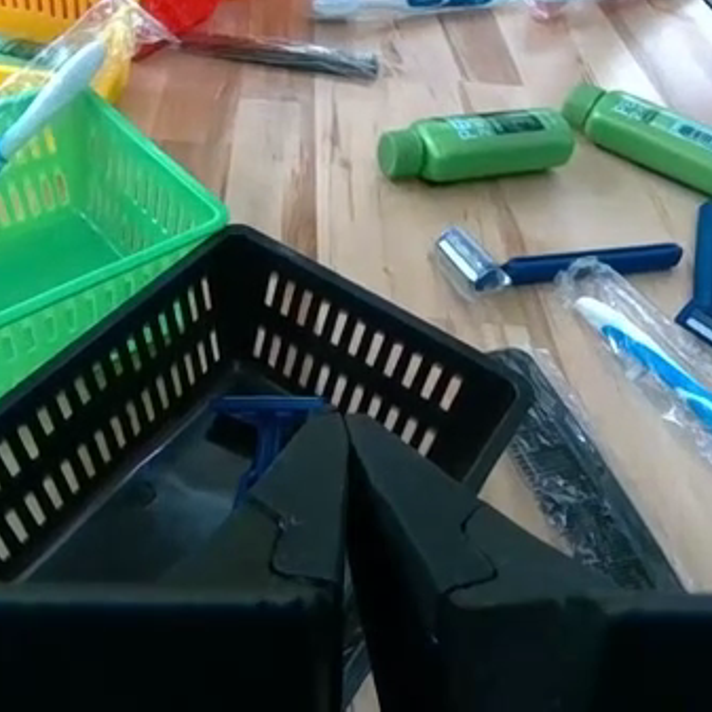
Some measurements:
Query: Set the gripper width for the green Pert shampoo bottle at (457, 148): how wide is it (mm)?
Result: 31 millimetres
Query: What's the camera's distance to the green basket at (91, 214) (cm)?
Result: 31.0 centimetres
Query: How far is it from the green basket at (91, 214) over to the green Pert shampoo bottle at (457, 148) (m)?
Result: 0.180 metres
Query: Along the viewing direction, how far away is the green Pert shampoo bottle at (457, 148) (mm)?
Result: 340 millimetres
